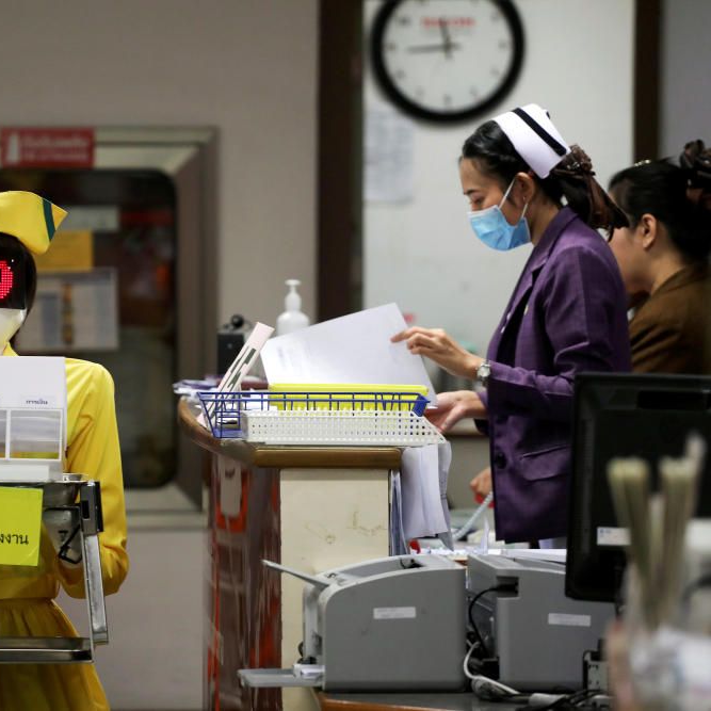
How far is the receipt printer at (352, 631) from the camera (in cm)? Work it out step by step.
Endpoints: (237, 674), (465, 675)
Actual size: about 36.7 cm
Size in pixels = sqrt((465 - 237)^2 + (675 - 674)^2) = 228 px
Focal length: about 4520 px
Distance = focal length * actual size / size in pixels = 4520 * 36.7 / 228 = 727.6 cm
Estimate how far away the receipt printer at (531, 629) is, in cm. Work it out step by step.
Endpoints: (467, 612), (614, 612)
Actual size: about 23.5 cm
Size in pixels = 614 - 467 = 147 px
Distance = focal length * actual size / size in pixels = 4520 * 23.5 / 147 = 722.6 cm
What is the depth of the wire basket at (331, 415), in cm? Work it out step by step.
Endpoints: (203, 417), (425, 420)
Actual size: about 37.6 cm
Size in pixels = sqrt((425 - 203)^2 + (420 - 417)^2) = 222 px
Distance = focal length * actual size / size in pixels = 4520 * 37.6 / 222 = 765.5 cm
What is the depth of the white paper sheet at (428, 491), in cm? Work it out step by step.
Endpoints: (425, 445), (425, 537)
Actual size: about 15.6 cm
Size in pixels = 537 - 445 = 92 px
Distance = focal length * actual size / size in pixels = 4520 * 15.6 / 92 = 766.4 cm
